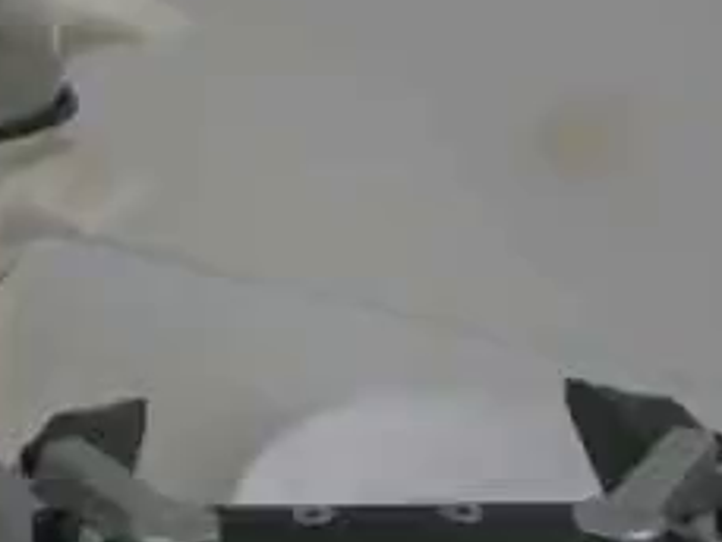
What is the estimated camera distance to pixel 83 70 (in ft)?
2.069

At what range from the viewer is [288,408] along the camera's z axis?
516 millimetres

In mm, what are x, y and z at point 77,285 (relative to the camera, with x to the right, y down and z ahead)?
(-163, 8, 596)

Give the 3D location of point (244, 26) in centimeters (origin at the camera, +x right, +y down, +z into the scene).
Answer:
(-7.1, -14.8, 61.9)

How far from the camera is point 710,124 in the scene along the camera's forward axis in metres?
0.625

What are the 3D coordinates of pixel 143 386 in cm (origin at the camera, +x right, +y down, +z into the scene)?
(-10.4, 5.4, 50.1)

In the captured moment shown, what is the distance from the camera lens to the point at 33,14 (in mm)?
283

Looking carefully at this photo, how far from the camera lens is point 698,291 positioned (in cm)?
65.8

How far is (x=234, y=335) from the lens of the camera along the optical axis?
579mm

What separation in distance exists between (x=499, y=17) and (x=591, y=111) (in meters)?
0.079

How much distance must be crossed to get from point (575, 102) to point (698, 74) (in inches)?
2.88

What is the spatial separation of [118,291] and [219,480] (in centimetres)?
18.9

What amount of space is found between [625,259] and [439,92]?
15.5cm

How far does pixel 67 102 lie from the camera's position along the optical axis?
341 millimetres

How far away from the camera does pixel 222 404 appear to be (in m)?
0.503

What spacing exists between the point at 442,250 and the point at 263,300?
11.6 cm

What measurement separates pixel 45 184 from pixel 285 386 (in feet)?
0.813

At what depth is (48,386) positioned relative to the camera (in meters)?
0.482
